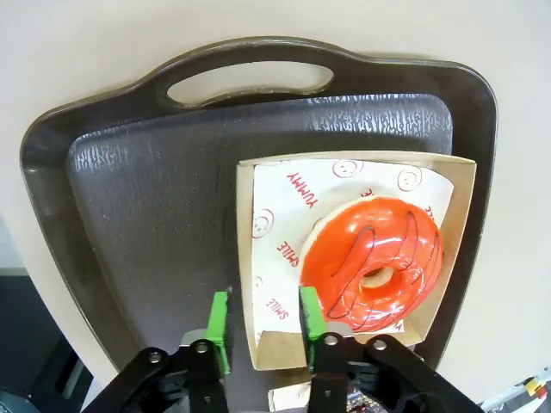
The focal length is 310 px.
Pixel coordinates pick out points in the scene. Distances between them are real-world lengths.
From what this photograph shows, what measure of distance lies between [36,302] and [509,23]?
148.9cm

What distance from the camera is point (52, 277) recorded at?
0.673ft

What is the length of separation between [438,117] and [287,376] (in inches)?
9.45

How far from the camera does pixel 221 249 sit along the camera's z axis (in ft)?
0.65

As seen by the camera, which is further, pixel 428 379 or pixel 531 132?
pixel 531 132

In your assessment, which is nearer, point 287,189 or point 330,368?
point 330,368

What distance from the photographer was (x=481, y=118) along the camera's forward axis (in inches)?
6.01

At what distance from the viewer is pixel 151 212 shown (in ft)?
0.60

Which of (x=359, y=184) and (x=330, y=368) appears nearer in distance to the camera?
(x=330, y=368)

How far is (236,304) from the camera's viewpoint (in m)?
0.22

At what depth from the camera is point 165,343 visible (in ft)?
0.77

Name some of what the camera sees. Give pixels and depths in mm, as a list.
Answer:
- red-glazed donut [373, 263]: 149 mm

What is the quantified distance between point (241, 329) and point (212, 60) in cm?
18.7

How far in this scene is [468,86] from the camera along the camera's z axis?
0.473 ft

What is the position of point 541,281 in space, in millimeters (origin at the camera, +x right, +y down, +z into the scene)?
(298, 80, 250)

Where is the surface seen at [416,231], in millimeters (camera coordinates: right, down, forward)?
(73, 11, 150)

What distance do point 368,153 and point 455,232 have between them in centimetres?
8.5

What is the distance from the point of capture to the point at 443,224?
178 millimetres
